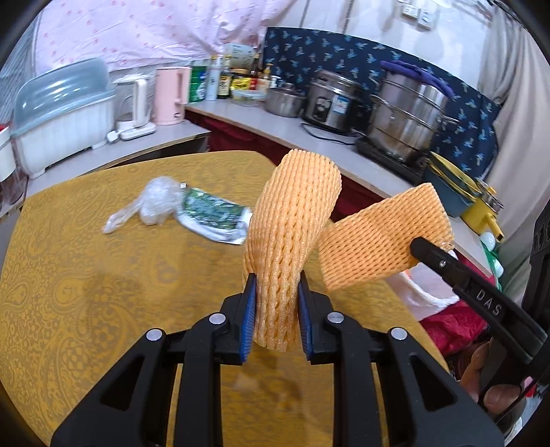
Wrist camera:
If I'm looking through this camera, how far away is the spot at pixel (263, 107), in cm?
Roughly 92.4 cm.
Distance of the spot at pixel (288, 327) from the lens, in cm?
Roughly 11.4 cm.
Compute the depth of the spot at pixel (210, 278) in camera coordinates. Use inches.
Roughly 10.0 in.
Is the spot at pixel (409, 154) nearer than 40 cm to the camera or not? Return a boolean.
False
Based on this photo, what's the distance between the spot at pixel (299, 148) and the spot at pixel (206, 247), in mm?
Roughly 430 mm.
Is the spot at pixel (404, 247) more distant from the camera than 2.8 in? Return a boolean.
True
